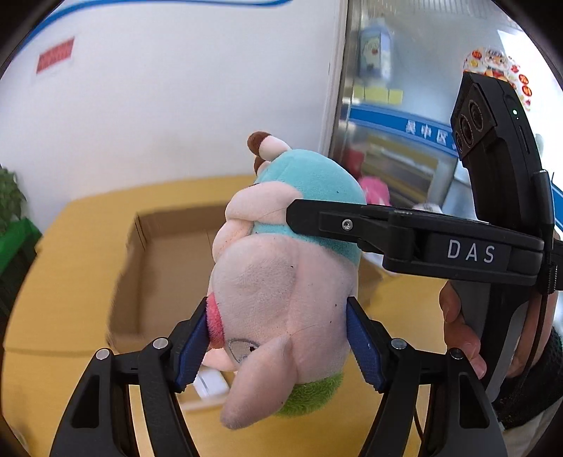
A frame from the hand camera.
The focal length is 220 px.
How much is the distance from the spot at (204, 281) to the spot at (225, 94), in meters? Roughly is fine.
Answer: roughly 0.80 meters
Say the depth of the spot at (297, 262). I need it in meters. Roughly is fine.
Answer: The camera is 0.10 meters from the spot at (297, 262).
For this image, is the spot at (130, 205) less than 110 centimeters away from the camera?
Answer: yep
